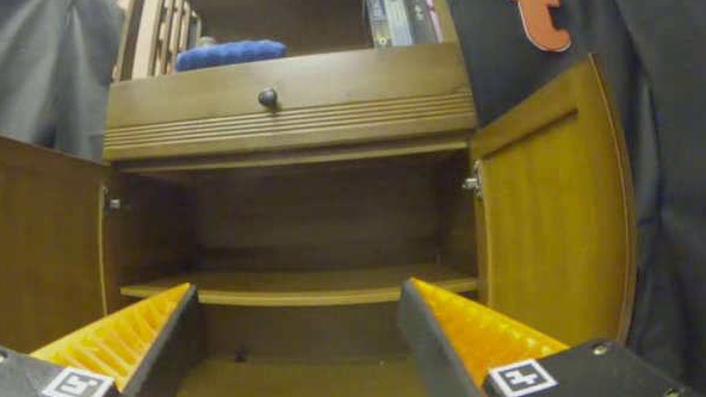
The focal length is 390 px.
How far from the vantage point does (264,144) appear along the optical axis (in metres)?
0.440

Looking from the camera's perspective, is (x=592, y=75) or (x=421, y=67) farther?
(x=421, y=67)

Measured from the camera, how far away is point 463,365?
0.322 feet

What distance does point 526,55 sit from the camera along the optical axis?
0.881 m

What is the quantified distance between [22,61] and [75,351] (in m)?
0.961

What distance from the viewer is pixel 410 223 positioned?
2.646 ft

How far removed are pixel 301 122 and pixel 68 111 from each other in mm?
721

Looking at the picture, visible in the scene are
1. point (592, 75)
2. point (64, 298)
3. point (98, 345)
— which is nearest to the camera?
point (98, 345)

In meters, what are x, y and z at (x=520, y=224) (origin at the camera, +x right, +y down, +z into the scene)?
(0.174, 0.037, 0.373)

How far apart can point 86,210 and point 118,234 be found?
0.082 metres

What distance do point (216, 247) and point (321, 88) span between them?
503 mm

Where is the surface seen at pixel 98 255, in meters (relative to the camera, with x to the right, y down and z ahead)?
(-0.346, 0.108, 0.445)

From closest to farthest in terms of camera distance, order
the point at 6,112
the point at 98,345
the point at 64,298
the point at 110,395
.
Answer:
the point at 110,395 < the point at 98,345 < the point at 64,298 < the point at 6,112

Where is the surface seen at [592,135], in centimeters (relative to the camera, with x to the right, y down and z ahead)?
(18.5, -4.4, 24.9)

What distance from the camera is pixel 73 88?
740 mm

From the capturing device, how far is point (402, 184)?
0.805 meters

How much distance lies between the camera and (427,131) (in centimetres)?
43.7

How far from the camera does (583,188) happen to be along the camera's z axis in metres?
0.269

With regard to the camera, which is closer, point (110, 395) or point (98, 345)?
point (110, 395)

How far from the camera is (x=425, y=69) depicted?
44.5 centimetres

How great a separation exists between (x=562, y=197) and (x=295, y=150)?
0.303m

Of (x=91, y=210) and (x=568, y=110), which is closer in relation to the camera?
(x=568, y=110)

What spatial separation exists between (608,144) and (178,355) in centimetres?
28.7
